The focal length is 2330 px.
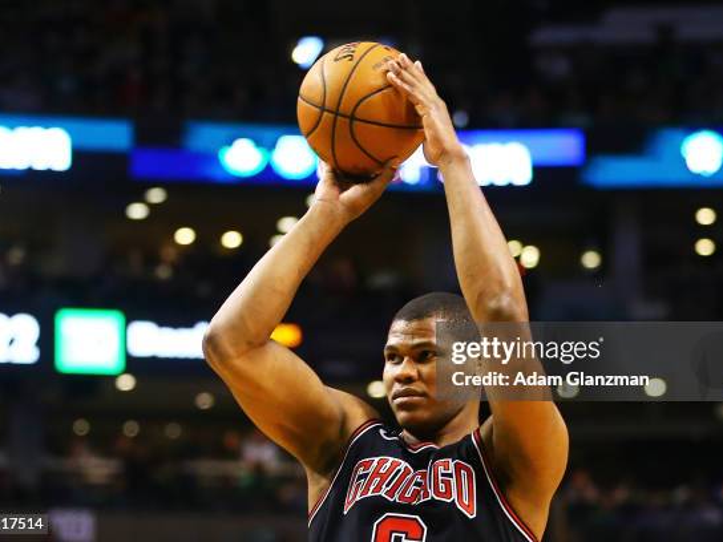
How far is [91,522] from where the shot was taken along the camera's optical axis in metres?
28.8

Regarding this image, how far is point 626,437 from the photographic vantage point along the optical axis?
39.6 m

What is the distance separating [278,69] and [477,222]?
30.3 meters

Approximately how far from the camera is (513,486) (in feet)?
19.7

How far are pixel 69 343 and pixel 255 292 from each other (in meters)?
24.0

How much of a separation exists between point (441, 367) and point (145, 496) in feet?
77.0

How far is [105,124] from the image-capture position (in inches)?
1249

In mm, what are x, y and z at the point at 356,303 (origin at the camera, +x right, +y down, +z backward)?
(-64, 451, -32252)

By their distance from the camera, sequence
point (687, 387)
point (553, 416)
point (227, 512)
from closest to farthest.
point (553, 416) → point (687, 387) → point (227, 512)

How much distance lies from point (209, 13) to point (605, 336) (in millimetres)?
30508

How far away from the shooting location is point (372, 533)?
236 inches

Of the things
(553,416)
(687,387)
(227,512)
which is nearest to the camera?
(553,416)

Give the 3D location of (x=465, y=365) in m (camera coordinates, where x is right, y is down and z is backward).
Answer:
(0.28, 0.25, -6.23)

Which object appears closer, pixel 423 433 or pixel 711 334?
pixel 423 433

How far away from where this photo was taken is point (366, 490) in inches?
241

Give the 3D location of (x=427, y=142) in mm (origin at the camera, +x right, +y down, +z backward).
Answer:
(170, -331, -6015)

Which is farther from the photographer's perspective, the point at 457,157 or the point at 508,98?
the point at 508,98

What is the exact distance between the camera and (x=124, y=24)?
3577cm

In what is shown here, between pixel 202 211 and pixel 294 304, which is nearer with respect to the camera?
pixel 294 304

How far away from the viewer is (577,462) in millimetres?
39394

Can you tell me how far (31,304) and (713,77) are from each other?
10.4 meters

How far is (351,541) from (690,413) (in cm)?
3208

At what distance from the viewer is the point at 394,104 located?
6384 millimetres
